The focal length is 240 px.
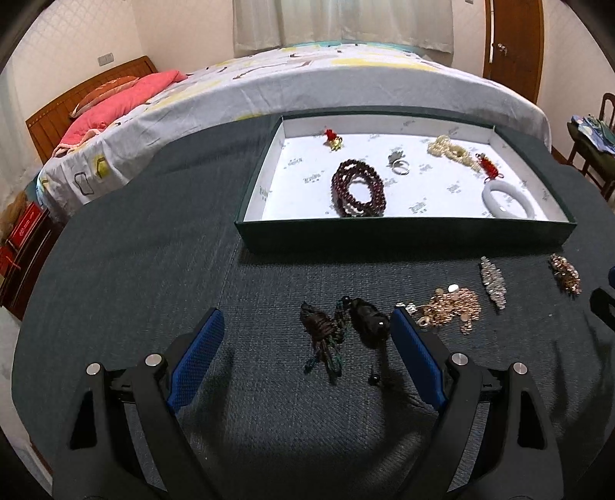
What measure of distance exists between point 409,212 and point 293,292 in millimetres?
119

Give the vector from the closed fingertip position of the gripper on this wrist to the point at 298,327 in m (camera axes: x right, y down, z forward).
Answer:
(-0.006, 0.014, 0.010)

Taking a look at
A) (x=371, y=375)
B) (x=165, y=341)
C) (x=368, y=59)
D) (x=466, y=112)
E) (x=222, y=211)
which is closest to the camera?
(x=371, y=375)

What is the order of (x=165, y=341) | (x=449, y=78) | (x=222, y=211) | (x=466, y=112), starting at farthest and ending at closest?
(x=466, y=112)
(x=449, y=78)
(x=222, y=211)
(x=165, y=341)

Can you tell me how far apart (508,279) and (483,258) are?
30 mm

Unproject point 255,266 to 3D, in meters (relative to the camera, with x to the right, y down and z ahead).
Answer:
(-0.039, 0.013, 0.174)

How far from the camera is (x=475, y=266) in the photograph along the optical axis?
0.488 ft

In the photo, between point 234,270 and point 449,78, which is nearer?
point 234,270

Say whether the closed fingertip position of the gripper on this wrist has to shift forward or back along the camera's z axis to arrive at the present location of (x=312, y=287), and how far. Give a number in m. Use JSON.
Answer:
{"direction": "forward", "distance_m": 0.027}

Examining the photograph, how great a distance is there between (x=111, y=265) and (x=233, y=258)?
0.520 feet

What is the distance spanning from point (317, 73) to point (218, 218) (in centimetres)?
39.1

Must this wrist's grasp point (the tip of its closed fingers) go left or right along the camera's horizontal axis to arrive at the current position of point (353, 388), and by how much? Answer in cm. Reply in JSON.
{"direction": "right", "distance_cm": 2.6}

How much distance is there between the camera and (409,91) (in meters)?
0.384

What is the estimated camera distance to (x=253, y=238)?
165 mm

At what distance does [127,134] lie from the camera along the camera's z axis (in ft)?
1.540

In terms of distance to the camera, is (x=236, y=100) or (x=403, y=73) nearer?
(x=403, y=73)

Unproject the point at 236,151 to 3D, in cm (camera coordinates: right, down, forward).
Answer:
(-10.5, -14.1, 31.6)

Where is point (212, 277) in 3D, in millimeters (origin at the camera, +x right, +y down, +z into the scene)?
(-73, 22, 171)

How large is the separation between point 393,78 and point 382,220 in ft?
1.405

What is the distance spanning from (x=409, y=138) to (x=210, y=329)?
0.315m

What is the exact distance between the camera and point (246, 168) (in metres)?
0.269

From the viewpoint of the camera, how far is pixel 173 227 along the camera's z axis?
0.708 feet

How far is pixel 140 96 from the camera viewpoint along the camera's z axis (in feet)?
2.623

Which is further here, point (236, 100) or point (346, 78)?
point (236, 100)

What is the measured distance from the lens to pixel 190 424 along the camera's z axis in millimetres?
103

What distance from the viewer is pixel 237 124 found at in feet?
1.367

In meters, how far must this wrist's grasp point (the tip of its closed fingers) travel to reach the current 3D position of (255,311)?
0.040
